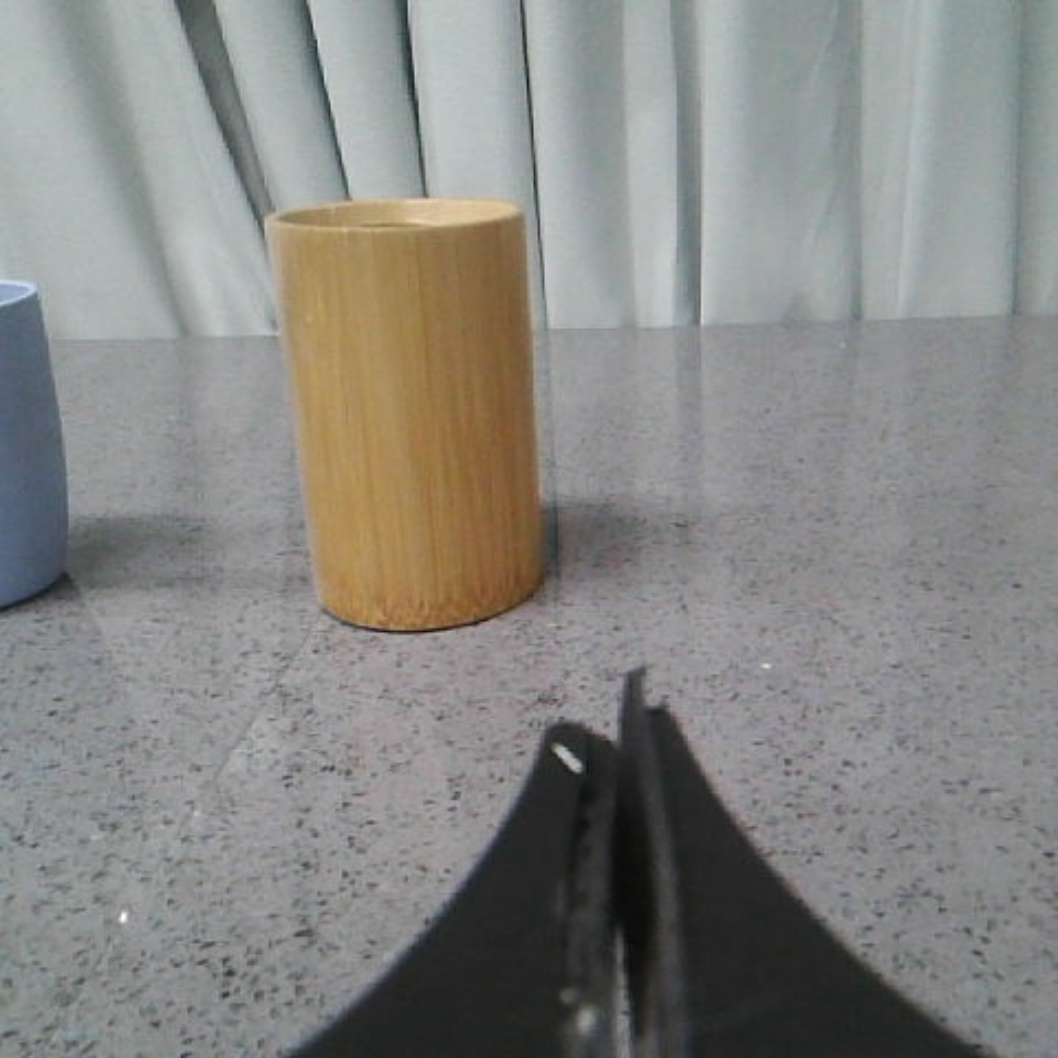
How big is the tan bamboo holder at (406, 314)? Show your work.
Physical size: about 15.0 cm
Edges: (393, 202), (431, 626)
Apparent size = sqrt((431 - 393)^2 + (626 - 202)^2) = 426 px
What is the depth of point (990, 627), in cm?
34.7
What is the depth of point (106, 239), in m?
0.768
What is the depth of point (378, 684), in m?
0.330
